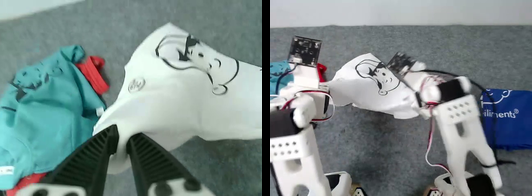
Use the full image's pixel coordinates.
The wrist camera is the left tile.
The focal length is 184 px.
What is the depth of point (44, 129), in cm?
25.3
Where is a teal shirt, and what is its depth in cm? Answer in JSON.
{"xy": [41, 110], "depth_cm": 26.4}
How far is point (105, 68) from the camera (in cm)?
36.4
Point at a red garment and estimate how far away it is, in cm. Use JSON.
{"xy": [92, 73], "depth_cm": 33.7}
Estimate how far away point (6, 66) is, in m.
0.415
